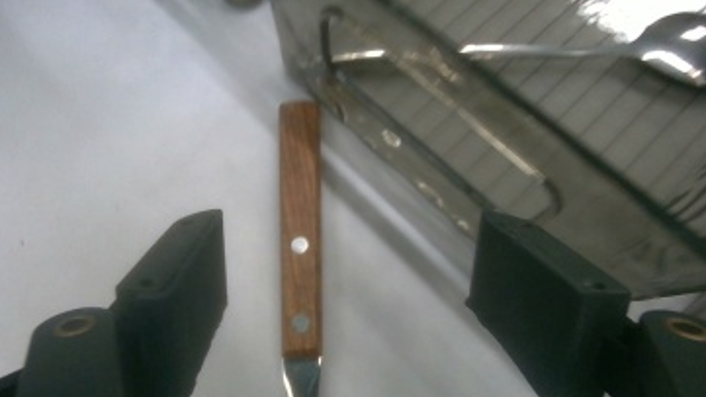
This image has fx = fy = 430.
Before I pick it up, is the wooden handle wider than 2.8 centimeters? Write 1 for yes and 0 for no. 0
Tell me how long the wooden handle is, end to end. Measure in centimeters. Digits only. 10
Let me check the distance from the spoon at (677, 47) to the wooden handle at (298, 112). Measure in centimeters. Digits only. 16
